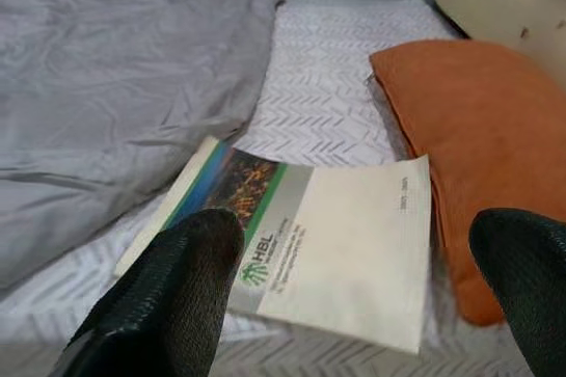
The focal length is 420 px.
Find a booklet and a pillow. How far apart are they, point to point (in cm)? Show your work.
Booklet: at (335, 260), depth ≈ 41.2 cm
Pillow: at (509, 142), depth ≈ 38.8 cm
Gap in the image plane ≈ 19.5 cm
Depth gap = 41.2 − 38.8 = 2.4 cm
Distance = √(gap in the image plane² + depth gap²) = √(19.5² + 2.4²) = 19.6 cm
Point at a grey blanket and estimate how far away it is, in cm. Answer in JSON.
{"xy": [123, 70], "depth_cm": 65.3}
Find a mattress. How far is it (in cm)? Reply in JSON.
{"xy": [317, 116], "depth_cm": 62.3}
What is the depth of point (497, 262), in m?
0.094
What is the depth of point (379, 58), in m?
0.642
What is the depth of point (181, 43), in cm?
74.2
